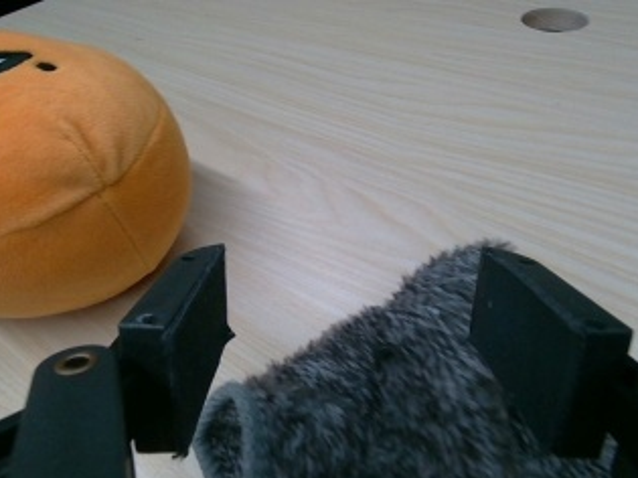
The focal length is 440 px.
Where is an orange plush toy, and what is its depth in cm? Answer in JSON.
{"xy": [35, 179], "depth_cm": 14.2}
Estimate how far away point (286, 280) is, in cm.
19.9
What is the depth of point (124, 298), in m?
0.202
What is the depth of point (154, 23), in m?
0.447
